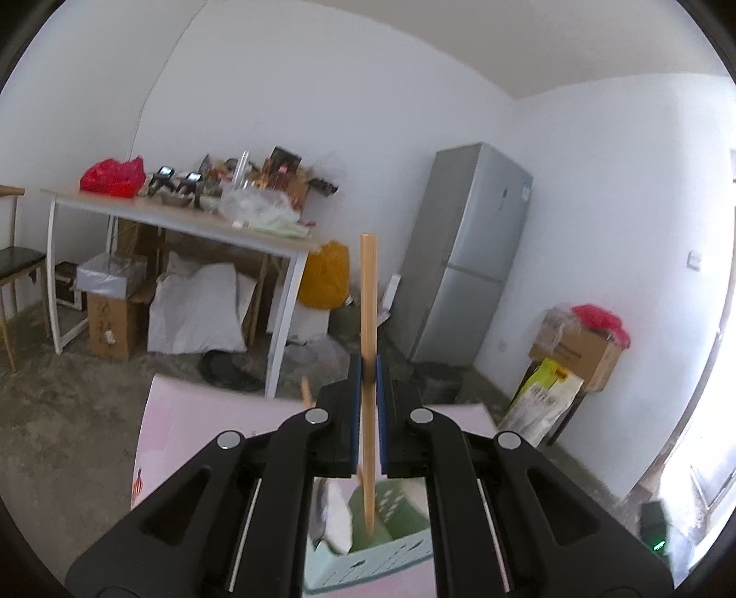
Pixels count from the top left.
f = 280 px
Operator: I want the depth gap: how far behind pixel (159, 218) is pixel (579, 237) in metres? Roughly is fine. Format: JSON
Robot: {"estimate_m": 0.81}
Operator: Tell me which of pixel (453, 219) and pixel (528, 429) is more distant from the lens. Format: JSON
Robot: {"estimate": "pixel (453, 219)"}
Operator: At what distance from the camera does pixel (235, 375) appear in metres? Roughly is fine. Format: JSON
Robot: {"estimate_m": 1.19}
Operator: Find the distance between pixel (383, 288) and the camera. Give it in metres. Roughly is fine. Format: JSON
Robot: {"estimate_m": 2.23}
